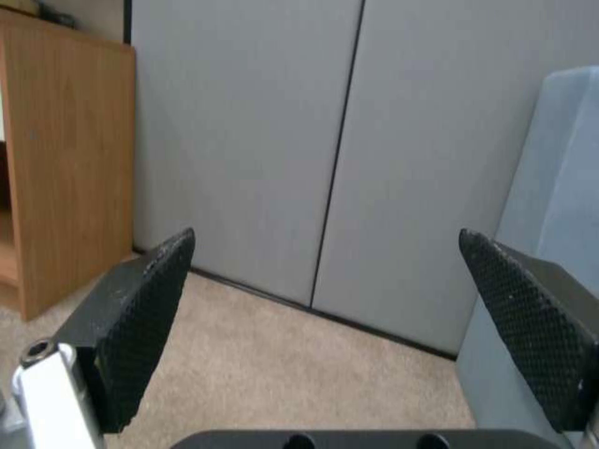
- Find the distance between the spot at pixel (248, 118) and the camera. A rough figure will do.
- About 30 in
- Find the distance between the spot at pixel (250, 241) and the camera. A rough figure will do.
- About 33 in
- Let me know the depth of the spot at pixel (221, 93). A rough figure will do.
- About 30 in
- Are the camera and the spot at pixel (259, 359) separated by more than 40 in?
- Nope
